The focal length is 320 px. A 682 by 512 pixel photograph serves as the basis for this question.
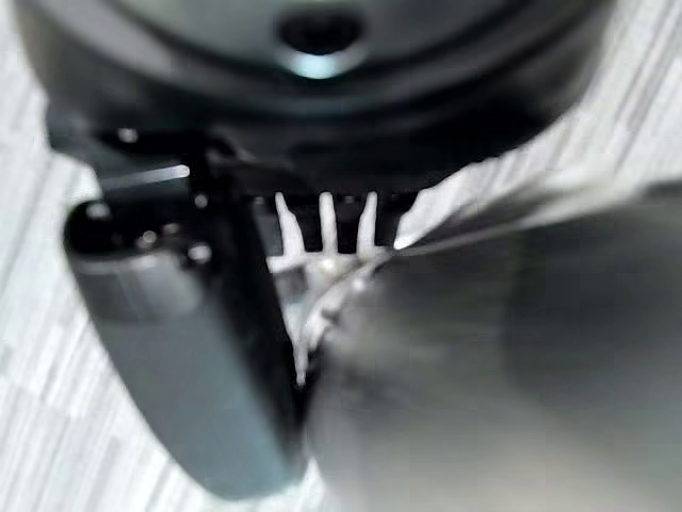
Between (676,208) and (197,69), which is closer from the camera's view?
(197,69)

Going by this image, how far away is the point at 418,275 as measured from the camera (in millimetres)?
82

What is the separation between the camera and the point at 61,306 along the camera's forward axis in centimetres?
61.8

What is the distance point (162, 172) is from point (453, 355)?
0.198 ft

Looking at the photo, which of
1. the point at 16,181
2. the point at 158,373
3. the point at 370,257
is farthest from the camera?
the point at 16,181

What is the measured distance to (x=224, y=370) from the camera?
6.4 cm

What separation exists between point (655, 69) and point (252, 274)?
0.871 meters

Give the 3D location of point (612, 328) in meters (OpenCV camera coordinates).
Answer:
(0.052, 0.012, 0.061)

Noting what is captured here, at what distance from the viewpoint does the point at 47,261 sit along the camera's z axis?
0.615m

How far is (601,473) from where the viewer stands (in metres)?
0.049

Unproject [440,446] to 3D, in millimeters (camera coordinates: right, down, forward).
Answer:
(21, 37, 66)

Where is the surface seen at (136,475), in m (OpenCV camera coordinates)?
(-0.394, 0.403, 0.624)

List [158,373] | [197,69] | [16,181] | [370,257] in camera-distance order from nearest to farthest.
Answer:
1. [197,69]
2. [158,373]
3. [370,257]
4. [16,181]

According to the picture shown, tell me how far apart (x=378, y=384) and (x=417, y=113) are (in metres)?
0.053

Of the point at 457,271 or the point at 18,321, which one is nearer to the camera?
the point at 457,271

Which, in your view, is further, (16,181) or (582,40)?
(16,181)

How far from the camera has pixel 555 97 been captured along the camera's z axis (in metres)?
0.052

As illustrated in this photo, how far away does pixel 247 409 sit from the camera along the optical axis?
7.1 centimetres

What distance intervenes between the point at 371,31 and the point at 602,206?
7.2 centimetres

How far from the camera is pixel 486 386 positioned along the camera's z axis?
6.7cm

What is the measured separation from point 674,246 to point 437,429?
2.31 inches

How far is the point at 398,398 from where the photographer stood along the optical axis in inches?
2.75

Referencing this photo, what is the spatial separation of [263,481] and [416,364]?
53 millimetres
